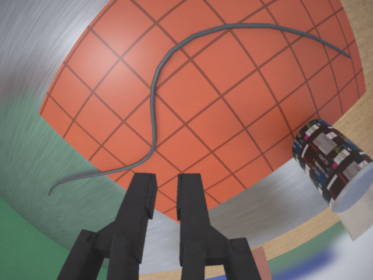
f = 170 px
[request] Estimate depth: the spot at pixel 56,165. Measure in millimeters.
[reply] I'd estimate 218 mm.
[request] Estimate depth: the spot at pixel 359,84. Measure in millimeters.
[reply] I'd estimate 152 mm.
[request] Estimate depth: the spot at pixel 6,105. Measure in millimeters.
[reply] I'd estimate 157 mm.
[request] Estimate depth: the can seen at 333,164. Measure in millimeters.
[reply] I'd estimate 125 mm.
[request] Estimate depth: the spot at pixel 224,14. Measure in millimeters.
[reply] I'd estimate 127 mm.
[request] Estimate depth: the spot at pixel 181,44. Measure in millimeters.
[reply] I'd estimate 138 mm.
